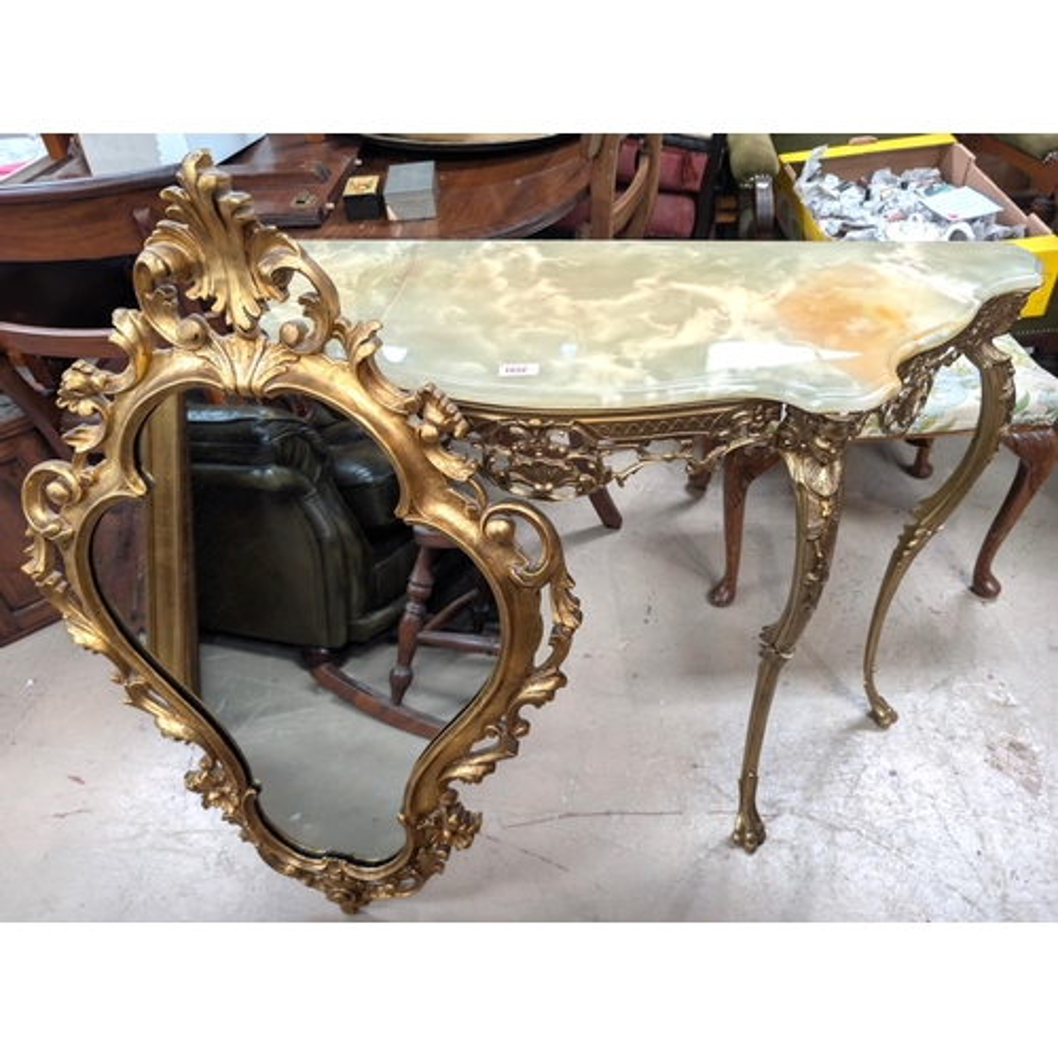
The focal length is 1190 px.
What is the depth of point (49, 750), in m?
1.826
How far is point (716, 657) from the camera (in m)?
1.905
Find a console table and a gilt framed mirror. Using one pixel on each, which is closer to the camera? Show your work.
Console table: at (695, 375), depth ≈ 123.4 cm
Gilt framed mirror: at (297, 559), depth ≈ 140.7 cm
Comparison: 123.4 < 140.7
Answer: console table
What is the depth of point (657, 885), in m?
1.616
